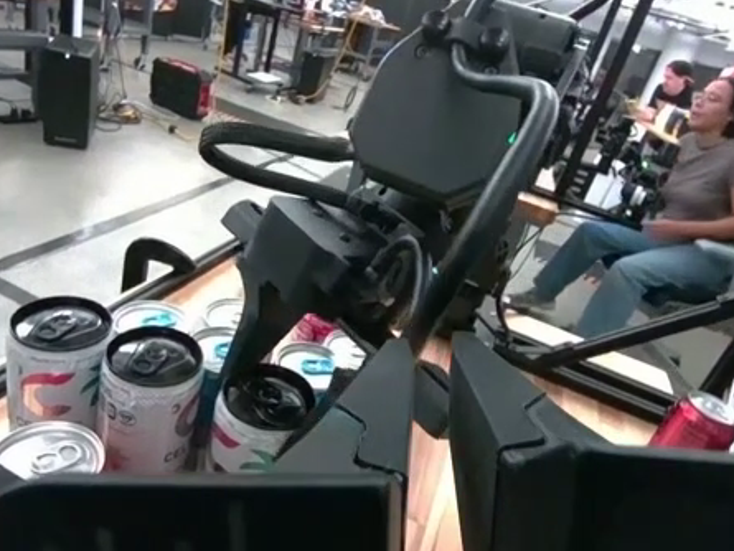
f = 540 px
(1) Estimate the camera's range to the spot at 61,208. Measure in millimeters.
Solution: Somewhere near 2630 millimeters.
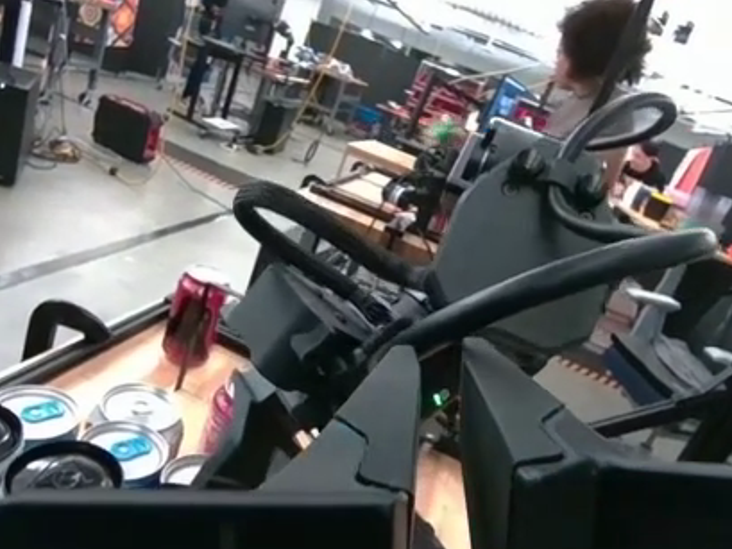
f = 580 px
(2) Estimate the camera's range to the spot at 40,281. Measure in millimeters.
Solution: Somewhere near 2445 millimeters.
